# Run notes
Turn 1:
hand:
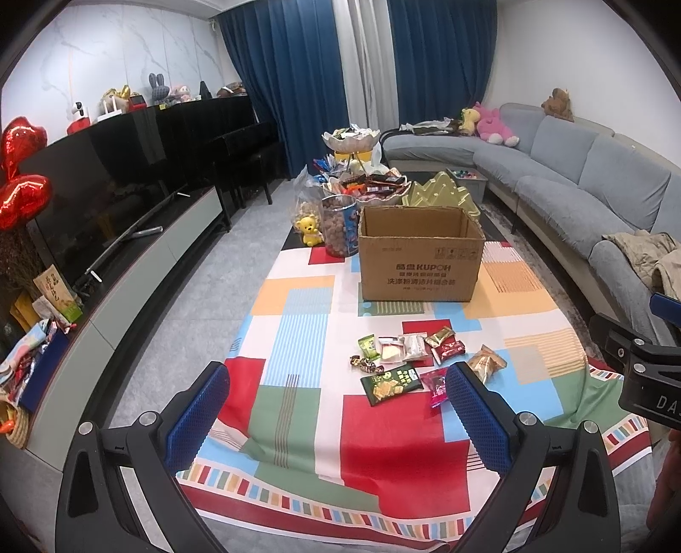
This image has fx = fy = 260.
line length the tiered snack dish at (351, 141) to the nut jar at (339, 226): 30.7 centimetres
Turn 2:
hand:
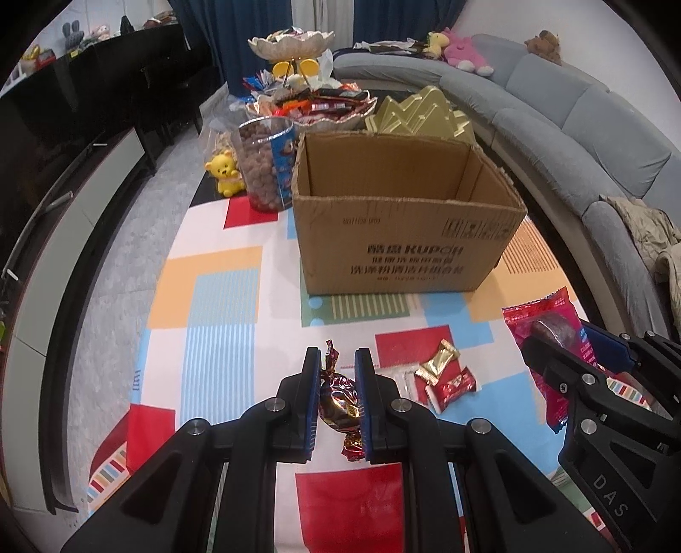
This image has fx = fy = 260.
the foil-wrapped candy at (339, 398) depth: 11.4 centimetres
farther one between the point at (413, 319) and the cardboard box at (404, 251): the point at (413, 319)
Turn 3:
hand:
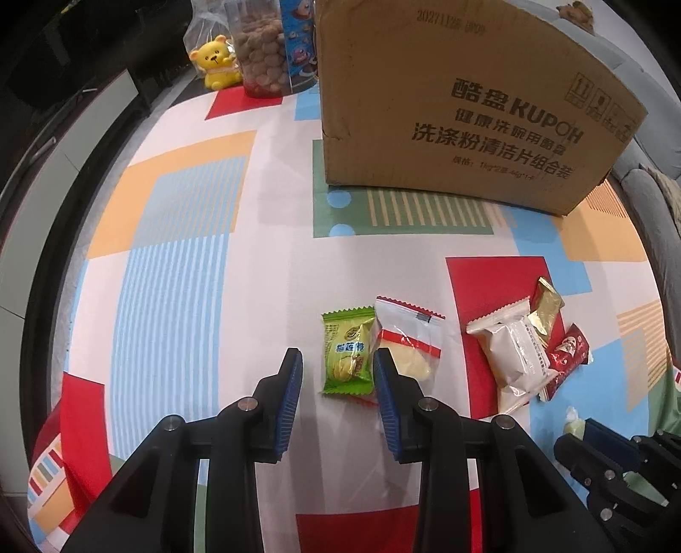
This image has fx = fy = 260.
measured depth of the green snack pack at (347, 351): 12.3 centimetres
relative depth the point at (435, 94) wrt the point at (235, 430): 3.9 centimetres
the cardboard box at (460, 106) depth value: 10.4 centimetres
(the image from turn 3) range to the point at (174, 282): 15.6 centimetres
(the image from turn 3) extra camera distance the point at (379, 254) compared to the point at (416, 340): 2.8 centimetres
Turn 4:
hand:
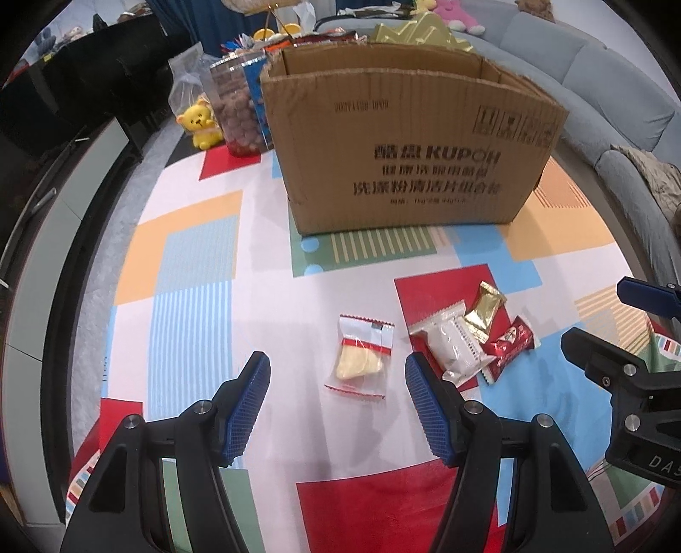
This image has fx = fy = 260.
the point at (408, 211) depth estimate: 21.6 centimetres
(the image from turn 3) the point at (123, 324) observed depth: 14.5 centimetres
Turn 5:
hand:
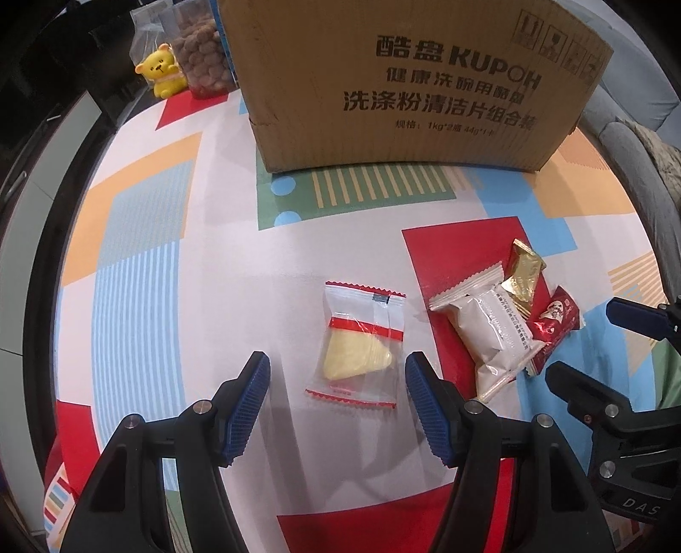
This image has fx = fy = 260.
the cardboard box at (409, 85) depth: 10.1 centimetres
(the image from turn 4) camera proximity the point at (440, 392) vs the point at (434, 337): the point at (440, 392)
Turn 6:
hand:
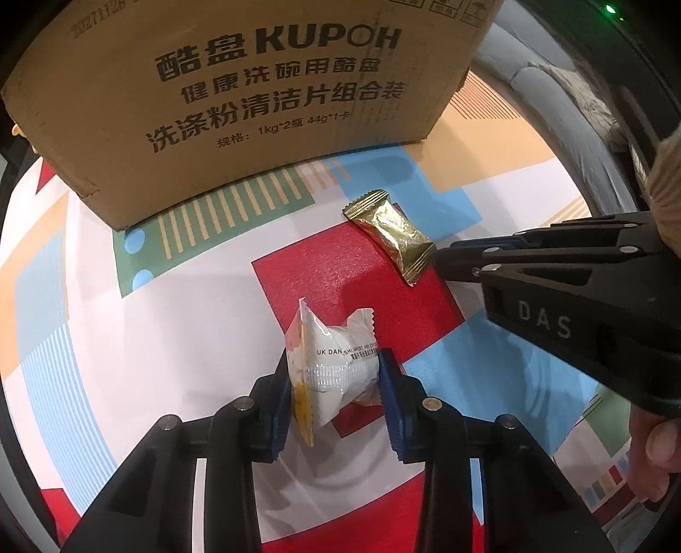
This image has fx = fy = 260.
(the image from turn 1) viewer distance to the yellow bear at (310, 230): 70.8 centimetres
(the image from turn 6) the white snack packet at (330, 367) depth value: 8.7 centimetres
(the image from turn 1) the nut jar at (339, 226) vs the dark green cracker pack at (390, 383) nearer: the dark green cracker pack
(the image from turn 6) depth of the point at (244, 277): 13.2 centimetres
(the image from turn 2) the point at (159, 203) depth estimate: 110.1 centimetres
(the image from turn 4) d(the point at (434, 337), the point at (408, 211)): 11.2 centimetres
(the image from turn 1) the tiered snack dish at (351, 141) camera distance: 69.5 centimetres
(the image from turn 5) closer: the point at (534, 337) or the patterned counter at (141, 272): the point at (534, 337)
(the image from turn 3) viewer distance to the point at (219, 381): 13.3 centimetres
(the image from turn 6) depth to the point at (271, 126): 11.0 centimetres
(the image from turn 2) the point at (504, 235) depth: 22.6 centimetres
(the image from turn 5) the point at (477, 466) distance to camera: 4.9 centimetres
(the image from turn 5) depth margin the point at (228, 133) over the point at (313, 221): 3.4 centimetres
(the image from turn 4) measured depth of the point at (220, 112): 25.4 centimetres
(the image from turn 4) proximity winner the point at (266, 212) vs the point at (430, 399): the point at (430, 399)
